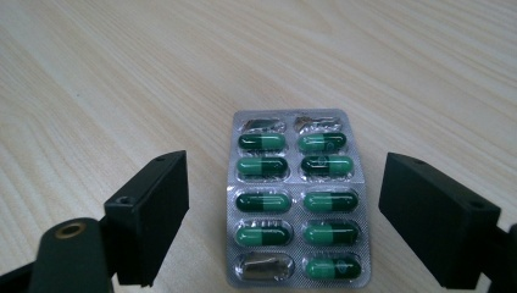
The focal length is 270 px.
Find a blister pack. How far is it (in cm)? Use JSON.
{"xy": [296, 198], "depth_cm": 10.9}
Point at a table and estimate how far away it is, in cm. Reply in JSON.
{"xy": [92, 73], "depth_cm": 15.4}
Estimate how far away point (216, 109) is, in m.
0.140
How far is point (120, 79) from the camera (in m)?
0.151
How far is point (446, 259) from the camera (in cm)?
6.5
